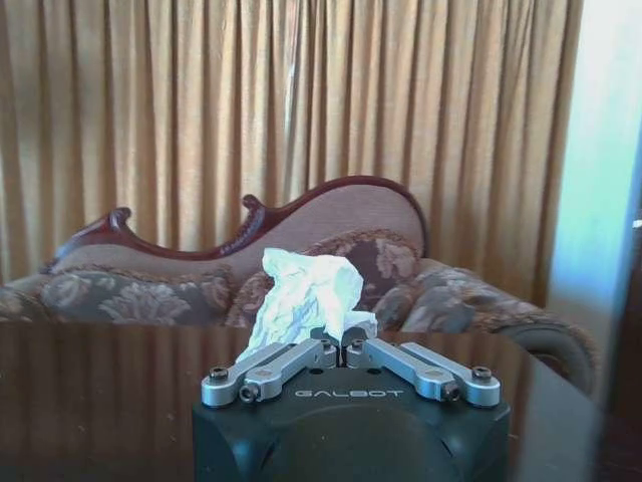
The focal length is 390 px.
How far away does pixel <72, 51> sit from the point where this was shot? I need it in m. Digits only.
2.08
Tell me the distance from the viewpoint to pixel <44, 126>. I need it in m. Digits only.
2.12
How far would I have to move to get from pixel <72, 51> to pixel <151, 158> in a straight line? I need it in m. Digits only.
0.68
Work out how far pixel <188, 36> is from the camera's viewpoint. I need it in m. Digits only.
2.11
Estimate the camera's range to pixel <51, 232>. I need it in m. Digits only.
2.23
